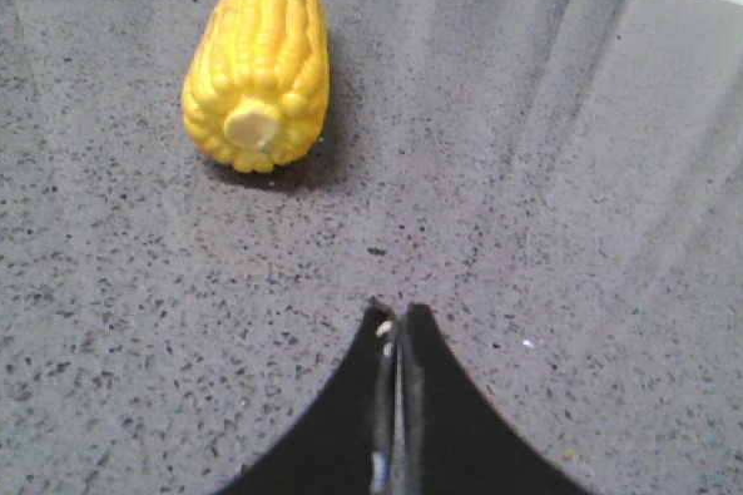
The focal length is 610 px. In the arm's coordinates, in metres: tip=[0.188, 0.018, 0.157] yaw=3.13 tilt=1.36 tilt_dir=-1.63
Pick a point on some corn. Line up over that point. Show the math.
Corn: pixel (257, 84)
Going straight down, the gripper lands at: (369, 482)
Gap right in the image ≈ -0.046 m
Gap up in the image ≈ 0.104 m
Image right, in the arm's axes = (cos(yaw), sin(yaw)) = (cos(3.13), sin(3.13)) = (-1.000, 0.012)
Image up, in the arm's axes = (-sin(yaw), cos(yaw)) = (-0.012, -1.000)
Move = gap right × image right + gap up × image up = -0.046 × (-1.000, 0.012) + 0.104 × (-0.012, -1.000) = (0.045, -0.105) m
New position = tip + move = (0.188, 0.018) + (0.045, -0.105) = (0.233, -0.087) m
Length of the move = √(0.045² + (-0.105)²) = 0.114 m
Already lined up (within 0.02 m)? 0.114 ≥ 0.02, so no
